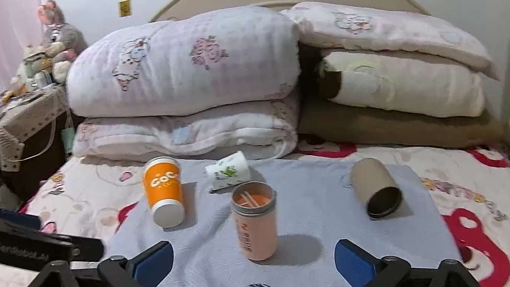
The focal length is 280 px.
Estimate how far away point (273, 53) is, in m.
0.542
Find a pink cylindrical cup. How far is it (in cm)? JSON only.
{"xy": [252, 199], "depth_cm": 38.3}
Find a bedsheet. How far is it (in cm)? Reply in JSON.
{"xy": [486, 183], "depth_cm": 52.7}
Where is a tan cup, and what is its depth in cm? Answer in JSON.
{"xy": [373, 180], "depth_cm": 45.2}
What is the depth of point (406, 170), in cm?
58.4
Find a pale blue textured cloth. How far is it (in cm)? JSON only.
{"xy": [212, 281], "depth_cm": 39.1}
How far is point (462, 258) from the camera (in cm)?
38.1
